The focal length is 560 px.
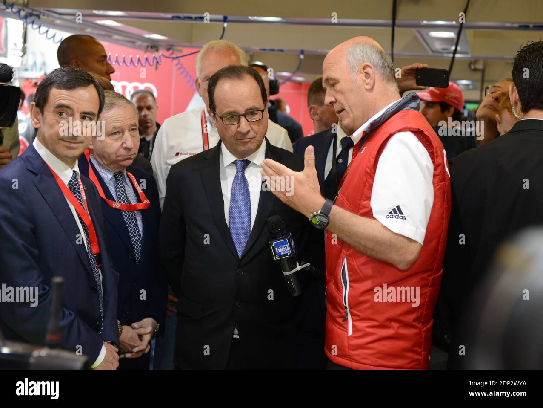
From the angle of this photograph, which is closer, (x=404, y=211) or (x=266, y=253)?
(x=404, y=211)

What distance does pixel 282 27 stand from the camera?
4.88 meters

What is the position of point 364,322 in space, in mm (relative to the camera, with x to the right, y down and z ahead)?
(293, 373, 1744)

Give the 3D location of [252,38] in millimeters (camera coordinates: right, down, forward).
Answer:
(-169, -1443, 4851)

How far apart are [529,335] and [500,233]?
34 centimetres

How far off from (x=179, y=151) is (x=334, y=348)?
5.01ft

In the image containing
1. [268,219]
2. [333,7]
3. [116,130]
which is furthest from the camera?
[333,7]

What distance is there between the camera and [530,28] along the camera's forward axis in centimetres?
317

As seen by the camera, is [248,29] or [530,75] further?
[248,29]

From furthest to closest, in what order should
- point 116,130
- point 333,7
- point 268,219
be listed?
point 333,7, point 116,130, point 268,219

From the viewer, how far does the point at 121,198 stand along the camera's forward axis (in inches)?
95.6

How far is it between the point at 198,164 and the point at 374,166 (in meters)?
0.85

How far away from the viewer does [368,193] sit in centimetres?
172

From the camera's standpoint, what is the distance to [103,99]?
6.88 feet

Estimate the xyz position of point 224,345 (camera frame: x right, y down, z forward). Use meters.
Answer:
(-0.18, 0.54, 2.12)

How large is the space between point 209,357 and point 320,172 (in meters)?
1.06

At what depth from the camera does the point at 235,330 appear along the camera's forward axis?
2.14 m

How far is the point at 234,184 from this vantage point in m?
2.24

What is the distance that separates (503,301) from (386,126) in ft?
2.19

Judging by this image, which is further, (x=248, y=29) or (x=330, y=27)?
(x=248, y=29)

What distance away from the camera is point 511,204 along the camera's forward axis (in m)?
1.79

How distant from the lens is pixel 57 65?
732cm

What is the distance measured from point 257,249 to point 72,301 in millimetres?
689
